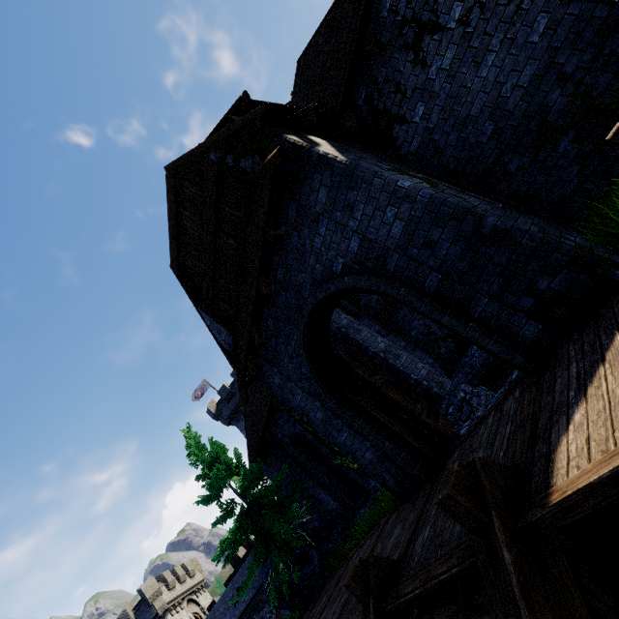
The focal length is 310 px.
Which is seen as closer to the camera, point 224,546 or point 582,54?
point 582,54

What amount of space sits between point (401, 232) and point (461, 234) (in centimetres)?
87

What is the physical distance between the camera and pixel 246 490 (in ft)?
46.0

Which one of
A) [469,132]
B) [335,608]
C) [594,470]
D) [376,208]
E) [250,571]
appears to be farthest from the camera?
[250,571]

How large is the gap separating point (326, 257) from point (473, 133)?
157 inches

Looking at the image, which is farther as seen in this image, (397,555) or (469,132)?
(469,132)

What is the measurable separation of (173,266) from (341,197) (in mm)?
6446

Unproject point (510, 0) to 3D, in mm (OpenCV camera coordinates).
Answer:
(3460, -5328, 5336)

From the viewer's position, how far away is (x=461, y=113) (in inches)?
249

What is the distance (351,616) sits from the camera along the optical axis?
218 inches

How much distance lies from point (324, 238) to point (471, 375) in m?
11.0

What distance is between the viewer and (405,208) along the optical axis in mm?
4691

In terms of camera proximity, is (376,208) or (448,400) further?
(448,400)

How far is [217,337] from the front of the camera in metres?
9.57

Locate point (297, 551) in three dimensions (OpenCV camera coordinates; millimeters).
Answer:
(-504, 10109, 12914)

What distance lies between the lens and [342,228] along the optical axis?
18.1 ft

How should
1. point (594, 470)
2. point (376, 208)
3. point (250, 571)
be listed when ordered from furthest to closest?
1. point (250, 571)
2. point (376, 208)
3. point (594, 470)

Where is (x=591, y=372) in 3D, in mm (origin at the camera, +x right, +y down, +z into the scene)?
(2692, 605, 2955)

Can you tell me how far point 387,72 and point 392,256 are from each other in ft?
15.4

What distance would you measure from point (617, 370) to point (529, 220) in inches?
108

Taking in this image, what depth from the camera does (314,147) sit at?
5281mm

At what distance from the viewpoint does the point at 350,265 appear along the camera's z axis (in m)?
5.72

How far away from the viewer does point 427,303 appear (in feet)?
15.9
